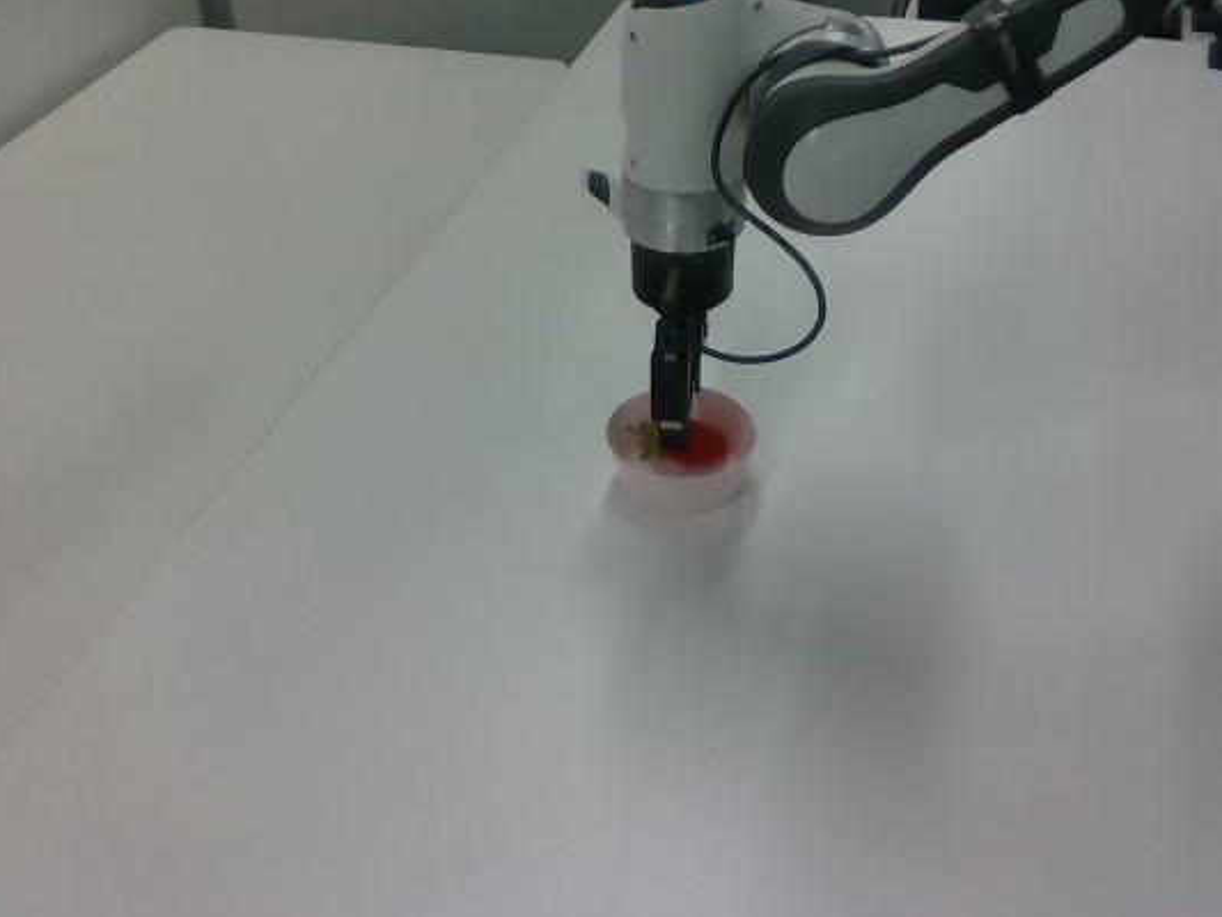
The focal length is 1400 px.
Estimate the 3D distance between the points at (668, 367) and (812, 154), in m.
0.22
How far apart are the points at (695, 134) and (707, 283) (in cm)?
12.0
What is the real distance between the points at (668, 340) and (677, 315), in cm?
2.1
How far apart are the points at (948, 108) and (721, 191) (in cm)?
17.3
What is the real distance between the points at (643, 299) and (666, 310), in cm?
2.0
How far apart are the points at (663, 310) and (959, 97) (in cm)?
26.9
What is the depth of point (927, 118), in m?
0.80
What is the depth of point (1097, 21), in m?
0.78
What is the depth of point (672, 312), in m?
0.99
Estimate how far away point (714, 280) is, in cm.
97.7
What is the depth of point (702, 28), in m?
0.86
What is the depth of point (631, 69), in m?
0.90
